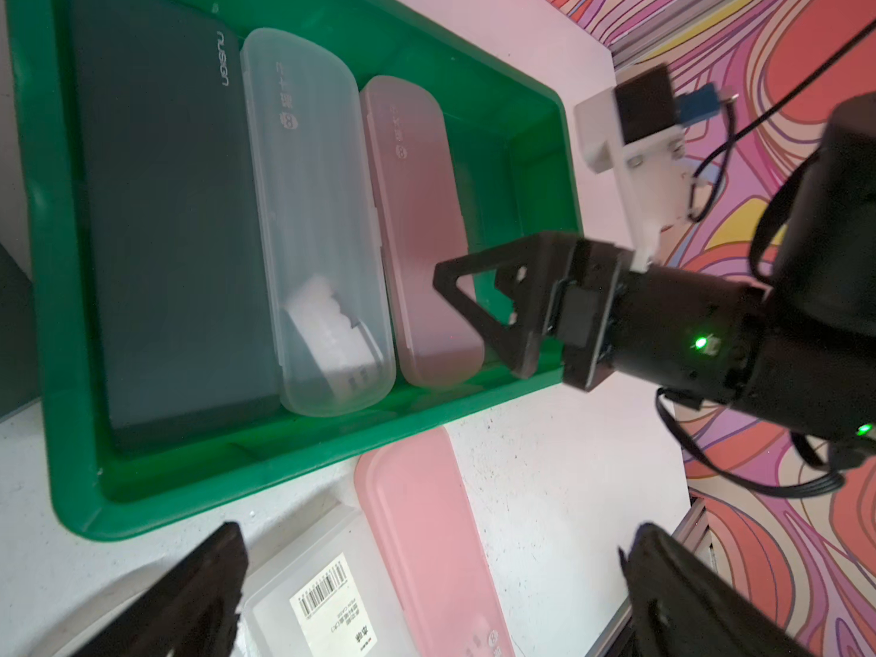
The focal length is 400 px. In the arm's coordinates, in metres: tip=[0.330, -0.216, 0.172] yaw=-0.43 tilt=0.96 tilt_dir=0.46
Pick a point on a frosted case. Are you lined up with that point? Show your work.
Frosted case: pixel (289, 550)
Going straight down, the gripper lands at: (281, 491)
Gap right in the image ≈ 0.030 m
Gap up in the image ≈ -0.039 m
Image right, in the arm's axes = (cos(yaw), sin(yaw)) = (cos(-0.43), sin(-0.43)) = (0.909, -0.417)
Image up, in the arm's axes = (-sin(yaw), cos(yaw)) = (0.417, 0.909)
Move = gap right × image right + gap up × image up = 0.030 × (0.909, -0.417) + (-0.039) × (0.417, 0.909) = (0.011, -0.048) m
Target = tip + move = (0.330, -0.216) + (0.011, -0.048) = (0.341, -0.264) m
Length of the move = √(0.011² + (-0.048)²) = 0.049 m
Lined up (within 0.02 m)? 0.049 ≥ 0.02, so no
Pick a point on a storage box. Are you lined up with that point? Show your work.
Storage box: pixel (234, 476)
Going straight down, the gripper lands at: (281, 491)
Gap right in the image ≈ -0.019 m
Gap up in the image ≈ 0.007 m
Image right, in the arm's axes = (cos(yaw), sin(yaw)) = (cos(-0.43), sin(-0.43)) = (0.909, -0.417)
Image up, in the arm's axes = (-sin(yaw), cos(yaw)) = (0.417, 0.909)
Move = gap right × image right + gap up × image up = -0.019 × (0.909, -0.417) + 0.007 × (0.417, 0.909) = (-0.014, 0.014) m
Target = tip + move = (0.330, -0.216) + (-0.014, 0.014) = (0.316, -0.202) m
Length of the move = √((-0.014)² + 0.014²) = 0.01980 m
Lined up (within 0.02 m)? 0.01980 < 0.02, so yes
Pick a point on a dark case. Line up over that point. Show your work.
Dark case: pixel (160, 218)
Going straight down, the gripper lands at: (281, 491)
Gap right in the image ≈ -0.051 m
Gap up in the image ≈ 0.110 m
Image right, in the arm's axes = (cos(yaw), sin(yaw)) = (cos(-0.43), sin(-0.43)) = (0.909, -0.417)
Image up, in the arm's axes = (-sin(yaw), cos(yaw)) = (0.417, 0.909)
Move = gap right × image right + gap up × image up = -0.051 × (0.909, -0.417) + 0.110 × (0.417, 0.909) = (0.000, 0.121) m
Target = tip + move = (0.330, -0.216) + (0.000, 0.121) = (0.330, -0.095) m
Length of the move = √(0.000² + 0.121²) = 0.121 m
Lined up before the move (within 0.02 m)? 0.121 ≥ 0.02, so no
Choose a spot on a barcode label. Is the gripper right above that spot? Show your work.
Barcode label: pixel (320, 592)
Going straight down, the gripper lands at: (281, 491)
Gap right in the image ≈ 0.040 m
Gap up in the image ≈ -0.056 m
Image right, in the arm's axes = (cos(yaw), sin(yaw)) = (cos(-0.43), sin(-0.43)) = (0.909, -0.417)
Image up, in the arm's axes = (-sin(yaw), cos(yaw)) = (0.417, 0.909)
Move = gap right × image right + gap up × image up = 0.040 × (0.909, -0.417) + (-0.056) × (0.417, 0.909) = (0.013, -0.068) m
Target = tip + move = (0.330, -0.216) + (0.013, -0.068) = (0.343, -0.284) m
Length of the move = √(0.013² + (-0.068)²) = 0.069 m
Lined up (within 0.02 m)? 0.069 ≥ 0.02, so no
